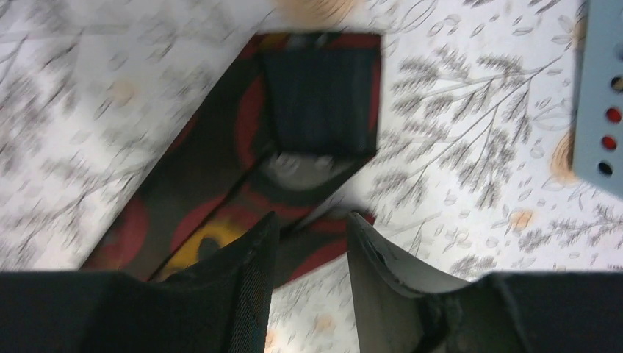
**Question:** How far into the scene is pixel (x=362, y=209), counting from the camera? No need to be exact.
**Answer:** 18cm

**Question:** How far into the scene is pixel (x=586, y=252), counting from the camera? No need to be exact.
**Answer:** 22cm

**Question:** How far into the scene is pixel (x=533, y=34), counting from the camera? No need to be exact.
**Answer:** 15cm

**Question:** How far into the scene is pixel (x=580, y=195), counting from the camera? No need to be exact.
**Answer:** 20cm

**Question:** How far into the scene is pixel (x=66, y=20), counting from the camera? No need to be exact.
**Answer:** 12cm

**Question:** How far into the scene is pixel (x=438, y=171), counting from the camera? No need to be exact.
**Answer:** 18cm

